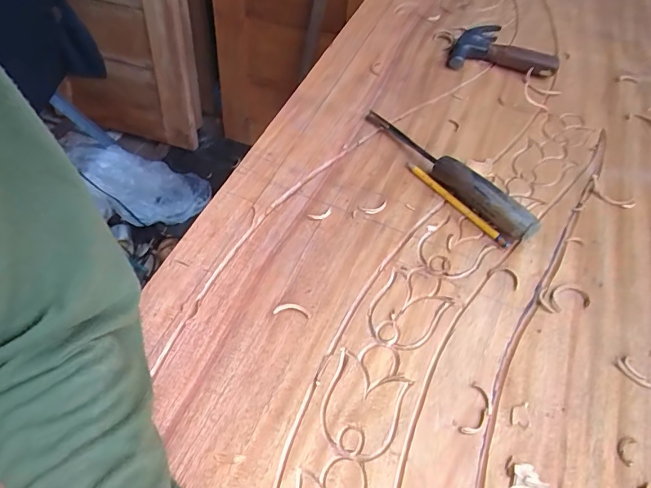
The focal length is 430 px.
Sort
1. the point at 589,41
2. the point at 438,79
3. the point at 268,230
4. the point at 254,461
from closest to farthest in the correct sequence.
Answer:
the point at 254,461, the point at 268,230, the point at 438,79, the point at 589,41

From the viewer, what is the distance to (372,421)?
0.346 metres

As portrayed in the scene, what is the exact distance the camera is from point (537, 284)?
0.428 m

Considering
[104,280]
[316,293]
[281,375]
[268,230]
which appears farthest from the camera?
[268,230]

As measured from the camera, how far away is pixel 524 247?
0.448 meters

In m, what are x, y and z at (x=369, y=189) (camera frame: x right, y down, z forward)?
(0.050, -0.062, 0.488)

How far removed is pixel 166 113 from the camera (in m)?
1.658

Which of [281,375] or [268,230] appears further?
[268,230]

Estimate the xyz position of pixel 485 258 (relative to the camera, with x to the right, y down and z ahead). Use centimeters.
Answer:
(16.4, 1.5, 43.9)

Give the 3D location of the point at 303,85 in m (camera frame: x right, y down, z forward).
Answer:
(-0.030, -0.217, 0.586)

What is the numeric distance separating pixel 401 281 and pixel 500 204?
0.129 m

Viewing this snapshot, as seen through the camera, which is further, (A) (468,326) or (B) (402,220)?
(B) (402,220)

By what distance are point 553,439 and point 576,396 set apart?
0.149 feet

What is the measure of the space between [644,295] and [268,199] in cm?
39.3

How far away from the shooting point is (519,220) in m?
0.431

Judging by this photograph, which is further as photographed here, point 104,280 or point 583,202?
point 583,202

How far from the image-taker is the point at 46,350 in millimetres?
276

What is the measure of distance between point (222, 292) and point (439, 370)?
209 mm

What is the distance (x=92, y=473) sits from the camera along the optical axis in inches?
10.14

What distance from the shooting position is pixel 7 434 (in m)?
0.261

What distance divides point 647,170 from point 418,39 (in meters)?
0.357

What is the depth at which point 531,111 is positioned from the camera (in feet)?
1.890

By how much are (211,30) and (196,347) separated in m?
1.433
